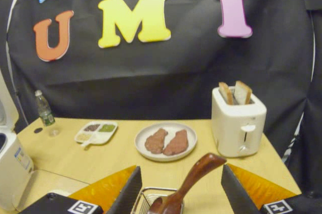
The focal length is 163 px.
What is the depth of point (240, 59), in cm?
69.2
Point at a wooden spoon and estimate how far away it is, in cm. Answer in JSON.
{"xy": [181, 192], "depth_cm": 20.4}
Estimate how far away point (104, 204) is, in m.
0.075
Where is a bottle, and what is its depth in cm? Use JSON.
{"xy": [44, 110], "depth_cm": 50.2}
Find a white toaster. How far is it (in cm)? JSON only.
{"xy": [237, 127], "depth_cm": 37.8}
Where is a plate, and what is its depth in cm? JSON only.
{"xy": [140, 139], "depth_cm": 52.5}
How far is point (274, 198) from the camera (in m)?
0.075
